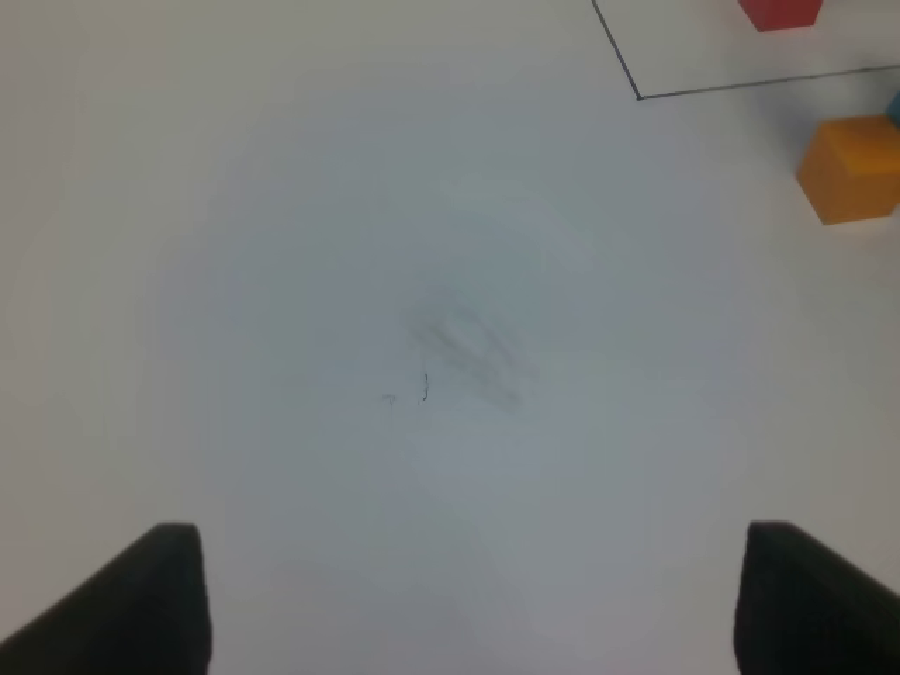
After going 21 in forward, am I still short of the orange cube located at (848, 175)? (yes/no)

No.

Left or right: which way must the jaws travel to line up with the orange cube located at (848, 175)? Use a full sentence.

Relative to the gripper, the orange cube located at (848, 175) is on the right.

